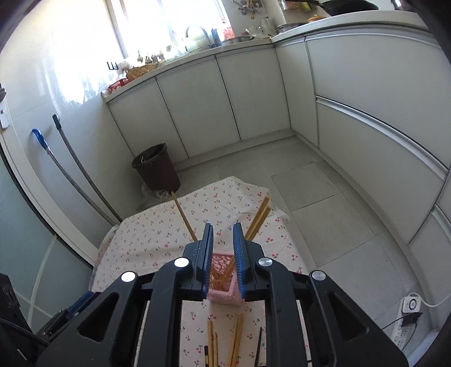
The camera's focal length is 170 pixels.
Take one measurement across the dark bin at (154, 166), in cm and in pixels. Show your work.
Physical size: about 21.2 cm
Edge pixels: (141, 177), (173, 165)
Size in pixels = sqrt((173 - 141)^2 + (177 - 165)^2) = 34 px
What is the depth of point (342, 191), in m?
0.712
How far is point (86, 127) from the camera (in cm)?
70.0
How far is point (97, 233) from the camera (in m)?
0.629
